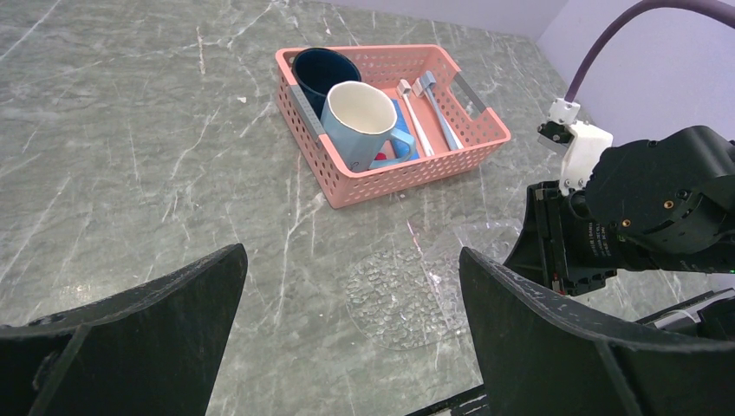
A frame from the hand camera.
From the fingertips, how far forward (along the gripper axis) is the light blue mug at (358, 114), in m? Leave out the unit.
0.294
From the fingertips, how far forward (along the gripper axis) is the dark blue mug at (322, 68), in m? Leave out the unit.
0.387
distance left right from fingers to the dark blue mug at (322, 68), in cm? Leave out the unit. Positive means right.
-5.7
